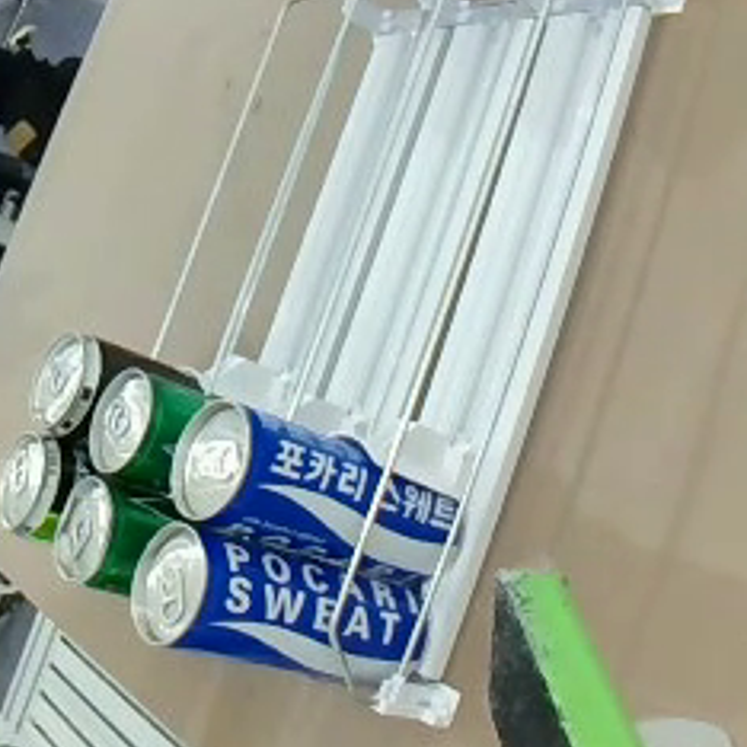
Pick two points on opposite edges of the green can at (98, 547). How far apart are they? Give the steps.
Real size ~ 4.5 cm
Edge pixels: (79, 583), (125, 499)
Size in pixels = sqrt((125 - 79)**2 + (583 - 499)**2) = 96 px
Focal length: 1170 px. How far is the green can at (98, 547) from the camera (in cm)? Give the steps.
Depth = focal length * real size / size in pixels = 1170 * 4.5 / 96 = 54.8 cm
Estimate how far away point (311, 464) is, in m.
0.475
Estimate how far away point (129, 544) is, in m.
0.528
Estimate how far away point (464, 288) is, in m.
0.590
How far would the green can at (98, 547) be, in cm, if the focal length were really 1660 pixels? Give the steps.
Depth = focal length * real size / size in pixels = 1660 * 4.5 / 96 = 77.8 cm
